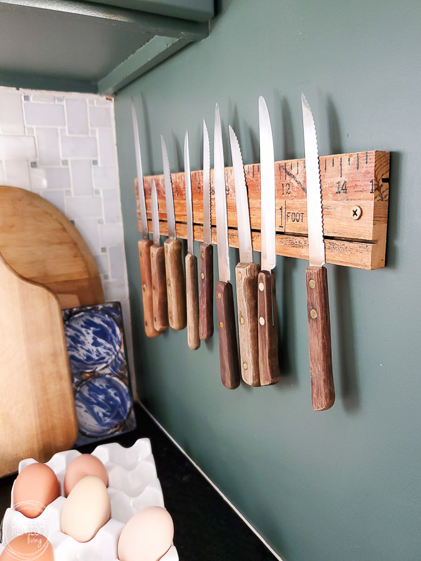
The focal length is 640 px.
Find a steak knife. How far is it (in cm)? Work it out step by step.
Pixel: (316, 275)
Endpoints: (301, 93), (321, 410)
Span in pixels = √((321 − 301)² + (410 − 93)²) = 318 px
Actual span ≈ 24.4 cm
Depth = focal length × actual span ÷ span in pixels = 640 × 24.4 ÷ 318 = 49.1 cm
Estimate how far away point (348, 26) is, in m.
0.466
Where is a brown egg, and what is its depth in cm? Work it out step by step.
Pixel: (35, 489)
Endpoints: (24, 514), (46, 465)
Span in pixels = √((46 − 24)² + (514 − 465)²) = 54 px
Actual span ≈ 5.1 cm
Depth = focal length × actual span ÷ span in pixels = 640 × 5.1 ÷ 54 = 60.4 cm
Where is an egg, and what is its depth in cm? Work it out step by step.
Pixel: (86, 508)
Endpoints: (75, 539), (97, 477)
Span in pixels = √((97 − 75)² + (539 − 477)²) = 66 px
Actual span ≈ 5.8 cm
Depth = focal length × actual span ÷ span in pixels = 640 × 5.8 ÷ 66 = 56.2 cm
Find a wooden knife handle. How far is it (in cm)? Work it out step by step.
Pixel: (319, 338)
Endpoints: (315, 267), (323, 410)
Span in pixels = √((323 − 315)² + (410 − 267)²) = 143 px
Actual span ≈ 11.1 cm
Depth = focal length × actual span ÷ span in pixels = 640 × 11.1 ÷ 143 = 49.7 cm
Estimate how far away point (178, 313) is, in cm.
72.2
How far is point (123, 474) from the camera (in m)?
0.670
